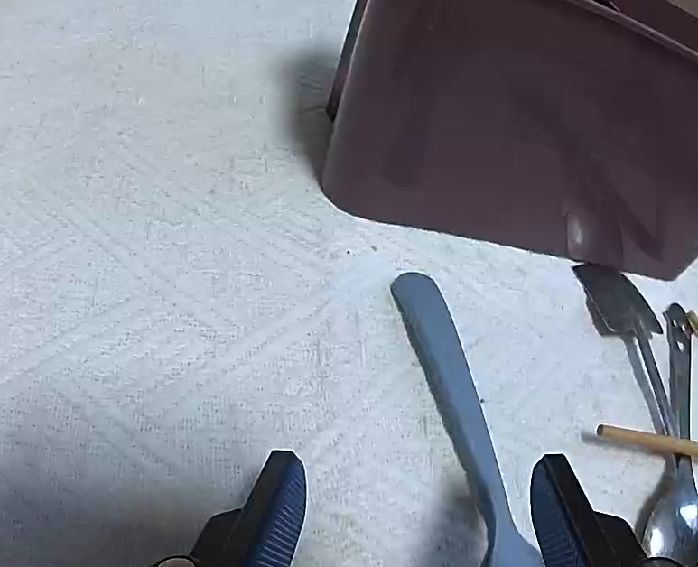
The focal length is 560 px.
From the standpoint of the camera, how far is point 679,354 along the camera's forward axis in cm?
20.2

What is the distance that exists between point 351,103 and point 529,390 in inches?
4.37

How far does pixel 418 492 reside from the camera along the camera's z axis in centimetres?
14.3

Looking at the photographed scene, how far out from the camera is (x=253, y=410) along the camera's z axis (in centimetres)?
14.8

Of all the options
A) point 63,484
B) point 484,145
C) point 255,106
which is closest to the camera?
point 63,484

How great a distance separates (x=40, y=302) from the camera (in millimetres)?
150

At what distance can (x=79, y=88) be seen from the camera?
0.703ft

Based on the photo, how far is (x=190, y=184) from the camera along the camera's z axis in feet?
0.637

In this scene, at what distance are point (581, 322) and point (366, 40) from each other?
0.129 metres

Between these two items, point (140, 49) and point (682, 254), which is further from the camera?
point (140, 49)

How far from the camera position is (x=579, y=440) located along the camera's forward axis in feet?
0.541

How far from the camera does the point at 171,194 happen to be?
189 mm

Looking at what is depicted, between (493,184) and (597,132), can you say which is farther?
(493,184)

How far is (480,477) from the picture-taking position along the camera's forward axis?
0.147 metres

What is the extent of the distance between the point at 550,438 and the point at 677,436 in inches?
2.30

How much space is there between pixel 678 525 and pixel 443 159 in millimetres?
148

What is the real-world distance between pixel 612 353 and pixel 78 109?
9.31 inches

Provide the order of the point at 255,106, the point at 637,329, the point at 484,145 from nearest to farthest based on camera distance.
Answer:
the point at 484,145 < the point at 637,329 < the point at 255,106

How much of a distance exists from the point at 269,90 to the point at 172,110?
1.86 inches

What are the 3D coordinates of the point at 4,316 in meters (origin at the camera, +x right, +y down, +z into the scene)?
(-0.104, 0.008, 0.144)

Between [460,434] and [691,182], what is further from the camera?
[691,182]

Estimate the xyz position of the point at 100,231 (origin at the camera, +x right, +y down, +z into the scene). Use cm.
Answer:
(-8.3, -1.8, 17.2)

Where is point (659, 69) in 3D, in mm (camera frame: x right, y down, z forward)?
(95, -69, 146)
